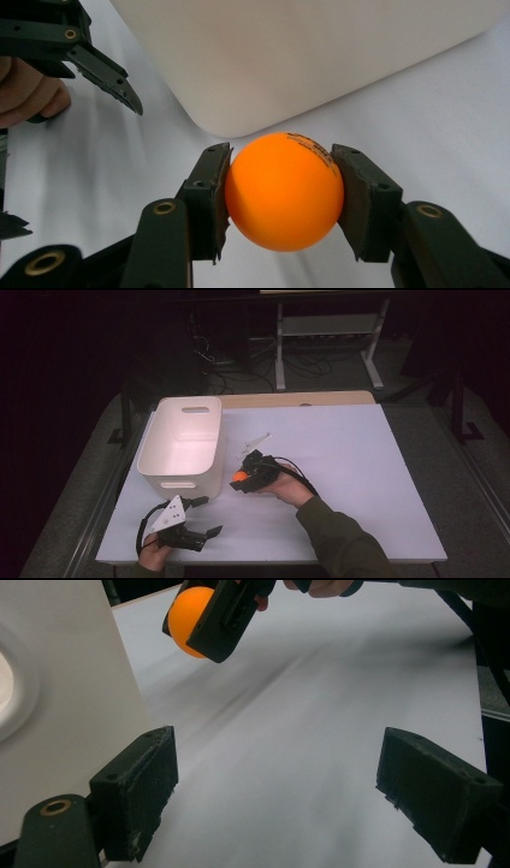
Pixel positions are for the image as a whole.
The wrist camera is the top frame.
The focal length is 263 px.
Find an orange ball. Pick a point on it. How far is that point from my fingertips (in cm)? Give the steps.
Where the fingertips would meet: pixel (275, 159), depth ≈ 11.2 cm
Orange ball: pixel (284, 191), depth ≈ 6.5 cm
Ahead = object depth - fingertip depth = 6.5 - 11.2 = -4.7 cm
Right of the fingertips ≈ -0.1 cm
Down from the fingertips ≈ 0.5 cm
Distance = √(ahead² + right² + down²) = √((-4.7)² + (-0.1)² + 0.5²) = 4.7 cm
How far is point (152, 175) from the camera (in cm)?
18.4
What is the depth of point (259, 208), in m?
0.066
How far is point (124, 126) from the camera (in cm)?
20.7
